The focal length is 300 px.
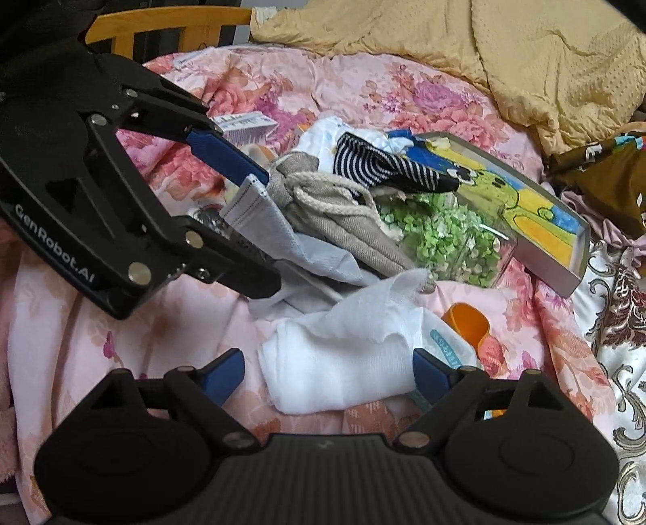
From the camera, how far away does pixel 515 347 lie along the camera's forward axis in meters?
0.229

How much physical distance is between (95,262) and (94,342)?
10.5 centimetres

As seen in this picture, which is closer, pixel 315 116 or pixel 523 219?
pixel 523 219

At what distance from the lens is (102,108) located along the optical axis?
0.257ft

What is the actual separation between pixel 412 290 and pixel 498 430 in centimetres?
10.3

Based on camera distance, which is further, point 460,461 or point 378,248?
point 378,248

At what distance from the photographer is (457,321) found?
20.5cm

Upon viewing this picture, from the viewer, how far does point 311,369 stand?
0.536 ft

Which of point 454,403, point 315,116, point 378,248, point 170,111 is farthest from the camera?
point 315,116

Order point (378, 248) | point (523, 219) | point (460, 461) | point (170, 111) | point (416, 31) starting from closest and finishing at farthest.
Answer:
point (460, 461)
point (170, 111)
point (378, 248)
point (523, 219)
point (416, 31)

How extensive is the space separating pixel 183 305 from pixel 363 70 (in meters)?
0.704

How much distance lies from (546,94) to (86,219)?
39.76 inches

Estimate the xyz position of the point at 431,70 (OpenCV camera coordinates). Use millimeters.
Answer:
(270, -543, 603)

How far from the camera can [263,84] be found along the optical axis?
41.2cm

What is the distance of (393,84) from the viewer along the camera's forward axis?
591 mm

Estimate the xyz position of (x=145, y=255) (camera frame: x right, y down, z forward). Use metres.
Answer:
(-0.057, -0.008, 0.082)

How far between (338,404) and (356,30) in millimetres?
953

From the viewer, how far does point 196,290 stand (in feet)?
0.603

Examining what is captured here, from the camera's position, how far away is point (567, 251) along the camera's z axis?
356 mm

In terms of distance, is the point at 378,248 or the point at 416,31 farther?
the point at 416,31

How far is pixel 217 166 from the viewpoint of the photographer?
160mm

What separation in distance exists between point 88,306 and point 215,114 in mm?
322

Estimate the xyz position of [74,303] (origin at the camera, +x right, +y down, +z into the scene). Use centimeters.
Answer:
(-16.4, 1.5, 14.3)
